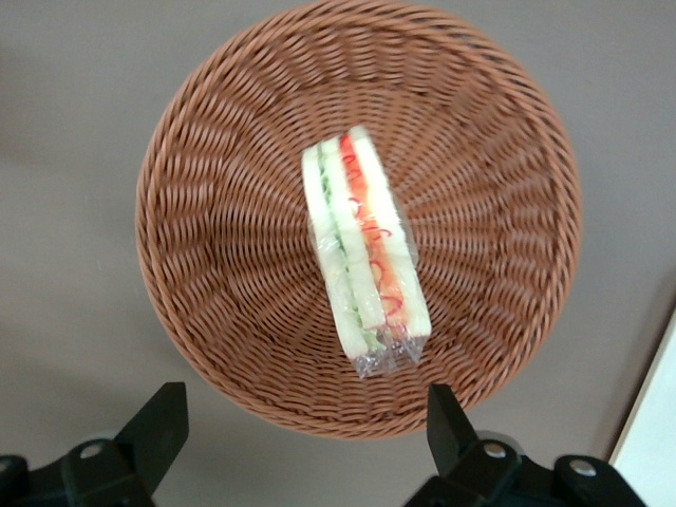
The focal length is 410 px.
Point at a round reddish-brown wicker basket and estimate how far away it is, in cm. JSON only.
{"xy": [210, 265], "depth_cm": 31.6}
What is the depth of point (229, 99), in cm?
26.9
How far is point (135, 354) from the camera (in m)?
0.348
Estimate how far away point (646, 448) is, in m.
0.359
